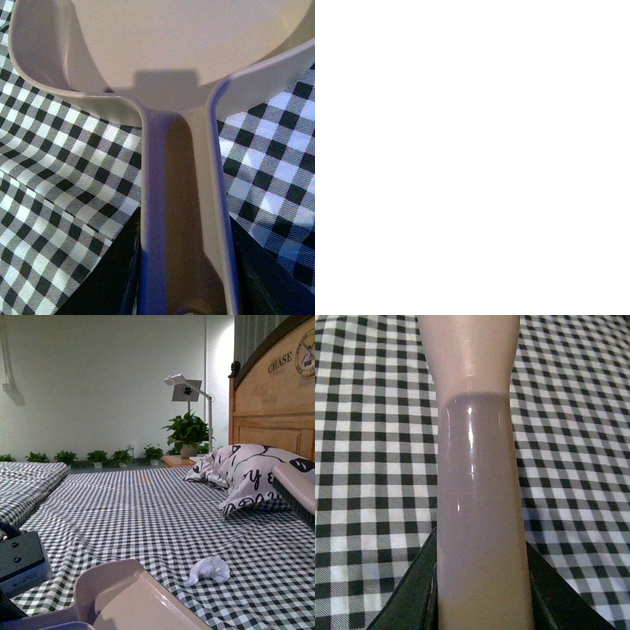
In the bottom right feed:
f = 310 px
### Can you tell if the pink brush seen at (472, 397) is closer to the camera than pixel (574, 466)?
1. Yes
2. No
1

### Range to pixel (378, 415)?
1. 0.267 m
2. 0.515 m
1

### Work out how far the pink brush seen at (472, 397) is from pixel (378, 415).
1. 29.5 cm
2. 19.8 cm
2

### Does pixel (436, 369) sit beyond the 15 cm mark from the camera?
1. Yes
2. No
2

